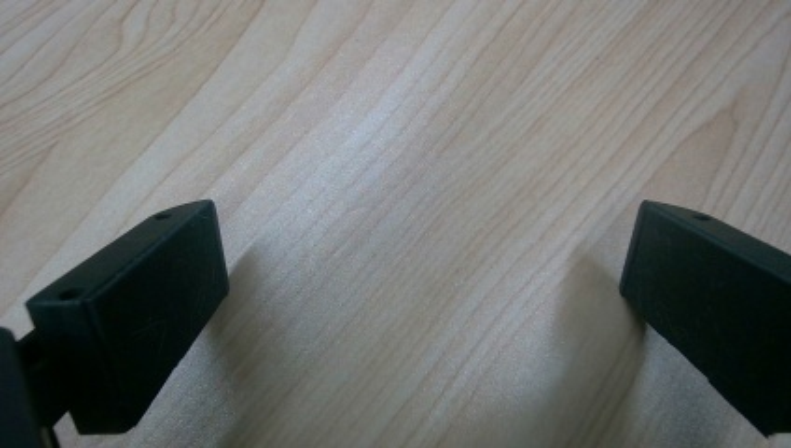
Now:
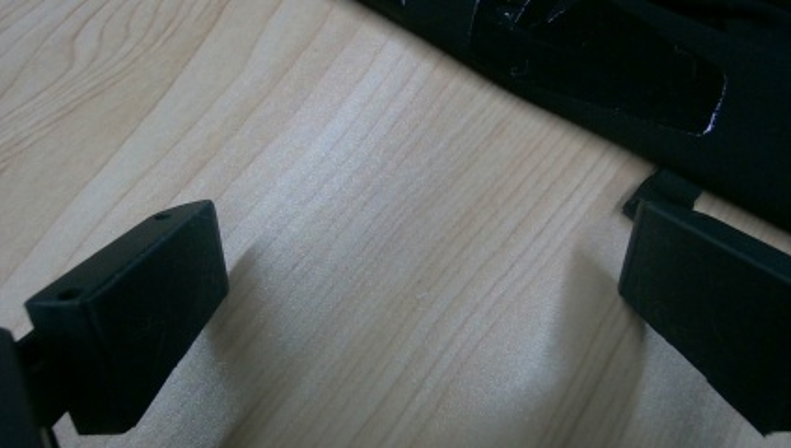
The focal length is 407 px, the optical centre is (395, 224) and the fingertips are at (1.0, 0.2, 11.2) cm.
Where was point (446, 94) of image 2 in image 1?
[486, 88]
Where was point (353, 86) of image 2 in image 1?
[394, 77]
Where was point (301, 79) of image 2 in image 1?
[343, 68]
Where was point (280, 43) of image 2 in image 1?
[323, 32]
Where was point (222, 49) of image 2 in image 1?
[266, 36]
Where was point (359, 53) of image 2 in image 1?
[400, 44]
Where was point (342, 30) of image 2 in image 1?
[383, 21]
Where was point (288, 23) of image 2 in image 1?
[330, 12]
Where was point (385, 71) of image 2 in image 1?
[425, 64]
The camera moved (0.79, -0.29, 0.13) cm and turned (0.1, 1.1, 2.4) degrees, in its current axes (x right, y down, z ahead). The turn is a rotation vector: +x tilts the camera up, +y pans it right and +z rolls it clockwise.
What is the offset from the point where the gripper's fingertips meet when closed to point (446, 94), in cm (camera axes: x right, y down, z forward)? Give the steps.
In image 1: (486, 88)
Lens distortion: small
With the camera's turn undone = (486, 88) rotated by (-0.1, -1.1, -2.4) degrees = (472, 86)
Disparity in x = 472 - 446 = 26 px
Pixels from centre = 472 - 395 = 77 px
Depth = (focal length * move right - pixels from centre * move ahead) / disparity = (407 * 0.79 - 77 * 0.13) / 26 = (321.53 - 10.01) / 26 = 311.52 / 26 = 12.0 cm
Right of the camera = (x - centre x) * depth / focal length = (446 - 395) * 12.0 / 407 = 1.5 cm
Down from the camera = (y - centre y) * depth / focal length = (94 - 224) * 12.0 / 407 = -3.8 cm
From the fingertips = (right, down, depth) - fingertips = (1.5, -3.8, 12.0) - (1.0, 0.2, 11.2) = (0.5, -4.0, 0.8) cm
Is that point where the fingertips would close? no
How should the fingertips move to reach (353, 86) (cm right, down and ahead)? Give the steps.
In image 1: (394, 77)
Lens distortion: small
With the camera's turn undone = (394, 77) rotated by (-0.1, -1.1, -2.4) degrees = (380, 78)
Disparity in x = 380 - 353 = 27 px
Pixels from centre = 380 - 395 = -15 px
Depth = (focal length * move right - pixels from centre * move ahead) / disparity = (407 * 0.79 - (-15) * 0.13) / 27 = (321.53 - (-1.95)) / 27 = 323.48 / 27 = 12.0 cm
Right of the camera = (x - centre x) * depth / focal length = (353 - 395) * 12.0 / 407 = -1.2 cm
Down from the camera = (y - centre y) * depth / focal length = (86 - 224) * 12.0 / 407 = -4.1 cm
From the fingertips = (right, down, depth) - fingertips = (-1.2, -4.1, 12.0) - (1.0, 0.2, 11.2) = (-2.2, -4.3, 0.8) cm
Is that point where the fingertips would close? no
